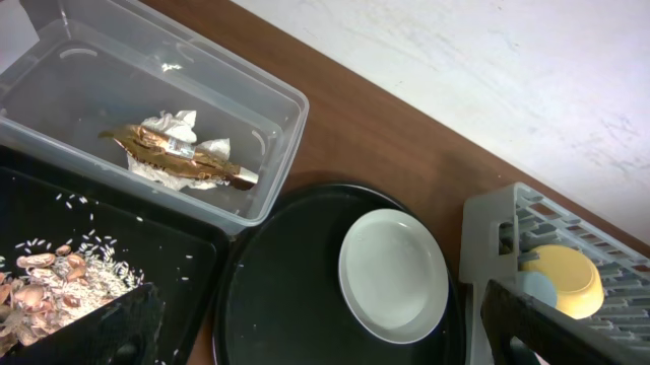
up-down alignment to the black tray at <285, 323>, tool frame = down: 10.4 inches
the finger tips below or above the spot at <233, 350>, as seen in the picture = above
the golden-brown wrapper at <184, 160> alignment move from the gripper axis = left: 6.4 inches / down: 2.7 inches
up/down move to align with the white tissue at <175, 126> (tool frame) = down: 1.4 inches
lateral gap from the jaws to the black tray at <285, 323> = left: 2.0 inches
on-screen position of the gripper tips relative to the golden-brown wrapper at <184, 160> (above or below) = below
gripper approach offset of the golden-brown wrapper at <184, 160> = 10.9 inches
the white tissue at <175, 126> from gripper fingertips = 13.8 inches
